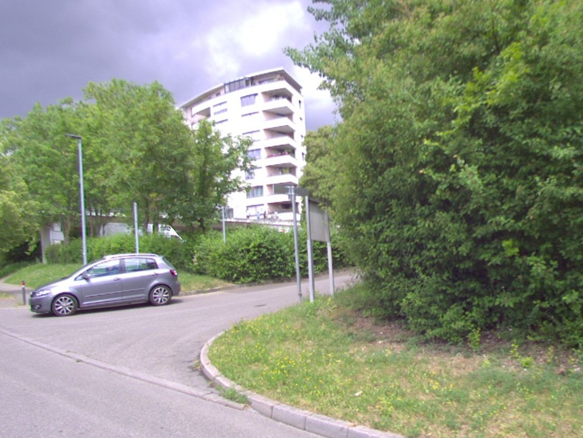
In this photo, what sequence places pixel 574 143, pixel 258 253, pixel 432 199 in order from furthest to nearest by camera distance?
1. pixel 258 253
2. pixel 432 199
3. pixel 574 143

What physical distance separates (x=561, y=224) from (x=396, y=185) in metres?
2.08

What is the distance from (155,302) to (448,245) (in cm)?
1171

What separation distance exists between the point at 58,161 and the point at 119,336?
2383cm

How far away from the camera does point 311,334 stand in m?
8.15

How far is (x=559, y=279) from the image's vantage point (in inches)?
206

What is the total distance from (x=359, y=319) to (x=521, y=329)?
113 inches

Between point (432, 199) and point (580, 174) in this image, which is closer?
point (580, 174)

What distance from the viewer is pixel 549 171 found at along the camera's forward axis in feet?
16.9

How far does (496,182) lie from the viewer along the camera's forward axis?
5.46 meters

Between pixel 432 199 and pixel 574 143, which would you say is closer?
pixel 574 143

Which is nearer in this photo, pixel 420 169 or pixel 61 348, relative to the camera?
pixel 420 169

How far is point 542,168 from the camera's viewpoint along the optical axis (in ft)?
17.1

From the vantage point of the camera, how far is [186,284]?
66.5 ft

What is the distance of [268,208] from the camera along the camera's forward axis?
262 ft

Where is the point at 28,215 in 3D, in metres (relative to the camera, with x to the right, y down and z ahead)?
(-12.06, -0.13, 25.65)

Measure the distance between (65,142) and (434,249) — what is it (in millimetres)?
30975

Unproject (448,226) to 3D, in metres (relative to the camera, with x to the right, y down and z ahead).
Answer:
(1.79, 0.08, 5.91)

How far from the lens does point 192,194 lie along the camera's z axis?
907 inches

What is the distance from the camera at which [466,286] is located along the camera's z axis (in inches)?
251

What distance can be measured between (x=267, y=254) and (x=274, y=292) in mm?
2469

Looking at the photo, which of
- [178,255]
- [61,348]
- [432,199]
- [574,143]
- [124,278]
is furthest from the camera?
[178,255]

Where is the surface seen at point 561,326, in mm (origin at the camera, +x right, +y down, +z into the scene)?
(3195, 1231, 5930)
